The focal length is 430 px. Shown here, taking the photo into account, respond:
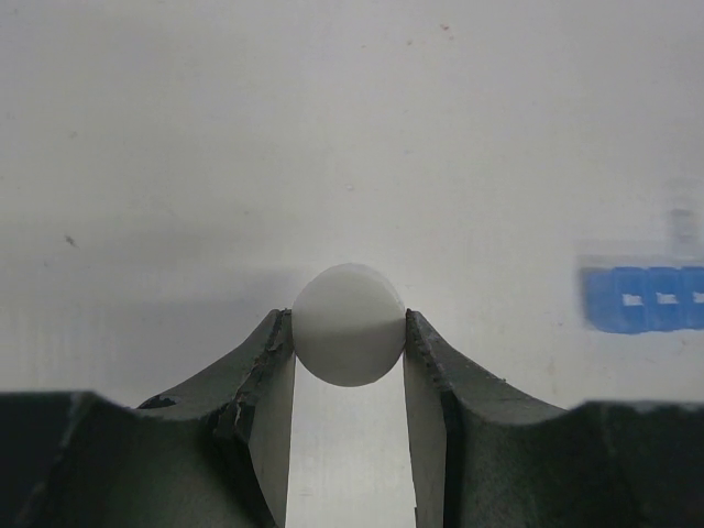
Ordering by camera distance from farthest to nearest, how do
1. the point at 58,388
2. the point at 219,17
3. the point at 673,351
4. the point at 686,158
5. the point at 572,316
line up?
the point at 686,158 → the point at 673,351 → the point at 572,316 → the point at 219,17 → the point at 58,388

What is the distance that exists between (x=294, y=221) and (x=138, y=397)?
11.0 cm

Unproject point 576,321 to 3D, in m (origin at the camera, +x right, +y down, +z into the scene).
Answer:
(0.141, 0.034, 0.270)

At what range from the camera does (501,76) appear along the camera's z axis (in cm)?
27.0

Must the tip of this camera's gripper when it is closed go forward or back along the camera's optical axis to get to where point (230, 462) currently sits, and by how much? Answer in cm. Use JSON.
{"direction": "back", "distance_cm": 8.7}

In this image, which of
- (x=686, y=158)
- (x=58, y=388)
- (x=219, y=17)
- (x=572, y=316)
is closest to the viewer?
(x=58, y=388)

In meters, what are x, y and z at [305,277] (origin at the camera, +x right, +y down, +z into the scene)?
(-0.024, 0.005, 0.221)

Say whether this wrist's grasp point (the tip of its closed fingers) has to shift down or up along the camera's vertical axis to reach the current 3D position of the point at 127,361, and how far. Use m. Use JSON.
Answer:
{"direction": "down", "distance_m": 0.024}

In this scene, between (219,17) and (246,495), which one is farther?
(219,17)

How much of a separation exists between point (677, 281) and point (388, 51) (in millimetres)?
228

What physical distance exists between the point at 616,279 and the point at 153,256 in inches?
10.07

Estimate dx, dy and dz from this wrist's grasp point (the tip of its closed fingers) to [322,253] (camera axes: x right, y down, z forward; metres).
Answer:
(-0.015, -0.026, 0.075)

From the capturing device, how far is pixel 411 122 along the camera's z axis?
0.248 m

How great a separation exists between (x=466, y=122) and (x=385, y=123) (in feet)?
0.175

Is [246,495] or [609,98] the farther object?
[609,98]

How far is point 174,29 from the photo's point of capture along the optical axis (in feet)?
0.699

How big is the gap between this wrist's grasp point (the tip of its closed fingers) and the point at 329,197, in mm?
98

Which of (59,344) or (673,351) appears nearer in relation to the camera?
(59,344)

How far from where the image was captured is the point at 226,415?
0.206ft

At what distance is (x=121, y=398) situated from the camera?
19.1cm

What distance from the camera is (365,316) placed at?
0.454 feet

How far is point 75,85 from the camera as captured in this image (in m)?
0.197

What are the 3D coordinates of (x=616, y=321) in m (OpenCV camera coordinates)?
(0.156, 0.032, 0.253)

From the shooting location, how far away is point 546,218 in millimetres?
270

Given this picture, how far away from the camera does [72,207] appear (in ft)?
0.631

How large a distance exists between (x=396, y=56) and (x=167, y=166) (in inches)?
5.62

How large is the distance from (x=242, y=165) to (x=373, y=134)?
74mm
